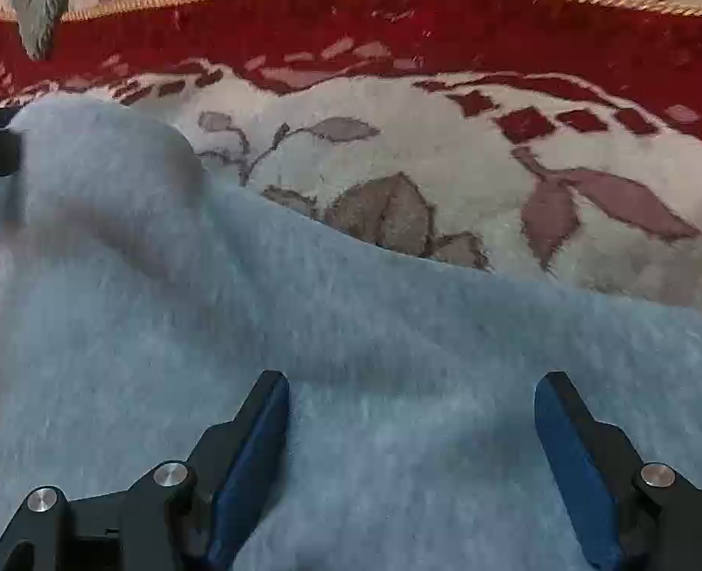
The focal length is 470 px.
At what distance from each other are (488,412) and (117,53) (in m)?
0.477

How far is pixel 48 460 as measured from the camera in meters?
0.102

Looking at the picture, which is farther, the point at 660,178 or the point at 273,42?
the point at 273,42

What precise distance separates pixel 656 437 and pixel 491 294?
0.195 feet

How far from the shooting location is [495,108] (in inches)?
8.37

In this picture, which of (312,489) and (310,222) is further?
(310,222)

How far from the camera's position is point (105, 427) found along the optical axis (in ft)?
0.362

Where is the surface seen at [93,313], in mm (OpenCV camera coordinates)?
(-78, 9, 127)

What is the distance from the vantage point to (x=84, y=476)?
10.1 cm

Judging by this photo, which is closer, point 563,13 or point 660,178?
point 660,178

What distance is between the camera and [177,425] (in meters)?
0.112

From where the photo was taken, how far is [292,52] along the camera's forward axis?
0.294 meters

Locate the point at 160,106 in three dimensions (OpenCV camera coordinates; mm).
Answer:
(-133, -118, 288)

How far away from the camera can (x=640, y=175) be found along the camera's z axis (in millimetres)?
171

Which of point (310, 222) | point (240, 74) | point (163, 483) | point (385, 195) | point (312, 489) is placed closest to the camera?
point (163, 483)

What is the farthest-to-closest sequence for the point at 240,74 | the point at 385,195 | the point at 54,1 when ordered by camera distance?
the point at 54,1, the point at 240,74, the point at 385,195

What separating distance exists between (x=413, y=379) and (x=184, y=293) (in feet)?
0.231

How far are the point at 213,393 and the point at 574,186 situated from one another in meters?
0.154

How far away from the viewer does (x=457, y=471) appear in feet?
0.325

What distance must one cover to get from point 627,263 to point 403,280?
84mm

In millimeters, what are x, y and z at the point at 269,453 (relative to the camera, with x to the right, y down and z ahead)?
(-19, 37, 100)

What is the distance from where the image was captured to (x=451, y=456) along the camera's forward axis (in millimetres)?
102

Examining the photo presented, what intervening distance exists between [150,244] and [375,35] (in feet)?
0.719
